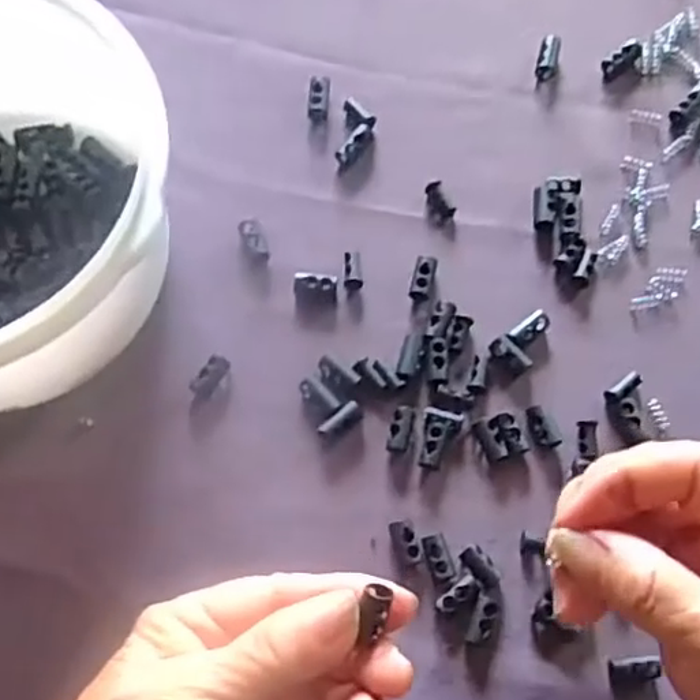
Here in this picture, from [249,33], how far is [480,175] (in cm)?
12.6

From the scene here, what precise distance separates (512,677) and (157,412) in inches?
6.90

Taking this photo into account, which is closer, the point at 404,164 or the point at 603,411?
the point at 603,411

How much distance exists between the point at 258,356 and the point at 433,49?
17.0 centimetres

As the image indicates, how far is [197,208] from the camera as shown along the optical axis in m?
0.354

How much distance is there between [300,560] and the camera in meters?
0.306

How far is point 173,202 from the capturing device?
13.86 inches

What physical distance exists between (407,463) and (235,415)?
73 millimetres

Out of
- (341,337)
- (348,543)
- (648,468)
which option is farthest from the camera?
(341,337)

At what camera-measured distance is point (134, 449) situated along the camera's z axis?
31.8 centimetres

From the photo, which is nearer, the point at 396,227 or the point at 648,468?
the point at 648,468

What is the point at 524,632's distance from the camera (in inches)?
11.47

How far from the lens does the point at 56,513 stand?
30.5 centimetres

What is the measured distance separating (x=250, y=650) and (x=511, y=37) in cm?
30.8

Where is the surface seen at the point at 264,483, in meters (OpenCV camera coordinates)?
(-0.035, 0.055, 0.317)

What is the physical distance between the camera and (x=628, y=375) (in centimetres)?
32.9

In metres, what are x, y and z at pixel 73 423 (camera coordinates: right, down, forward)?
(-0.112, 0.030, 0.319)

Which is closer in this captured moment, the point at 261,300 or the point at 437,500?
the point at 437,500

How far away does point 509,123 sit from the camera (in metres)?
0.380

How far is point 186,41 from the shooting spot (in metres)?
0.383

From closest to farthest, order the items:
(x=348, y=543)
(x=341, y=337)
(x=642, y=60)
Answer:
(x=348, y=543) < (x=341, y=337) < (x=642, y=60)

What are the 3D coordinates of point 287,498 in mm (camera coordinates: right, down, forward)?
(-25, 60, 314)

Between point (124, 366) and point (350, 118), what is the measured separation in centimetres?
15.1
